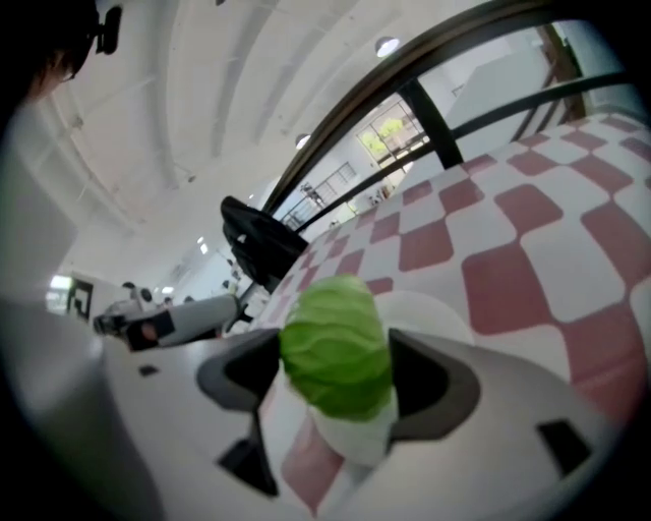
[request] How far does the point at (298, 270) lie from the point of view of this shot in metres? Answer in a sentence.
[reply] In camera coordinates, the point at (298, 270) has a depth of 0.477 m.
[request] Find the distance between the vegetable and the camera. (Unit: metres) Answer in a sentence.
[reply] The vegetable is at a depth of 0.072 m.
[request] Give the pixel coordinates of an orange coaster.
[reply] The camera can't see the orange coaster from here.
